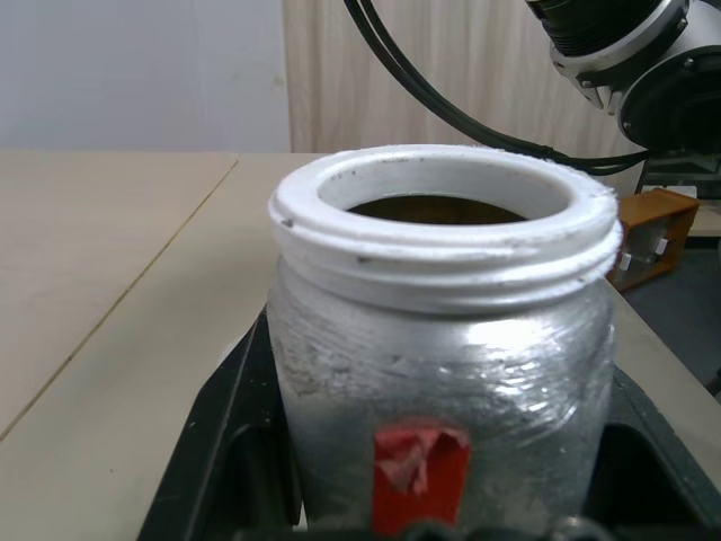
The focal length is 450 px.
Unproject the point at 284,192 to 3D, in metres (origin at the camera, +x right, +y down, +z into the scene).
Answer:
(-0.010, -0.011, 0.060)

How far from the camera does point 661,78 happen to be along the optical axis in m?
0.206

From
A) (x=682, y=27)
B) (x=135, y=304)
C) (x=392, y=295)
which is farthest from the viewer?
(x=135, y=304)

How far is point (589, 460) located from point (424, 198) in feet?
0.150

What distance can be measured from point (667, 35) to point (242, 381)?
238mm

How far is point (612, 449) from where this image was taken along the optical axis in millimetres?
65

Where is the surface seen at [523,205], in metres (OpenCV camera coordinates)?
(0.024, -0.010, 0.067)

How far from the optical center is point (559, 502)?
61mm

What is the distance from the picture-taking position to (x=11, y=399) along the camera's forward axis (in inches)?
9.17

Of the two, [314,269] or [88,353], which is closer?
[314,269]

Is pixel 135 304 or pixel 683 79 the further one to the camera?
pixel 135 304

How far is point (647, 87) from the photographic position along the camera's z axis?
211 millimetres

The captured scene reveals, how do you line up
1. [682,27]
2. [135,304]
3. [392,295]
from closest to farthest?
1. [392,295]
2. [682,27]
3. [135,304]

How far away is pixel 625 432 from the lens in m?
0.063

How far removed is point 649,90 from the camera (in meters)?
0.211

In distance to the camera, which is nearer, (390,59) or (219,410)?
(219,410)

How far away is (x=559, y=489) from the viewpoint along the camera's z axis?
6.0 cm

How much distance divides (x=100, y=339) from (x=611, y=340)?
0.291 m

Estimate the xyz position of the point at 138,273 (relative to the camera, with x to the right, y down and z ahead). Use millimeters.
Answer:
(-171, 1, 340)

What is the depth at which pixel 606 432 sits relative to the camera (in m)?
0.064

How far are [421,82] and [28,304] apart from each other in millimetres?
299

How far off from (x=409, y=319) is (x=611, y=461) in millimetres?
40
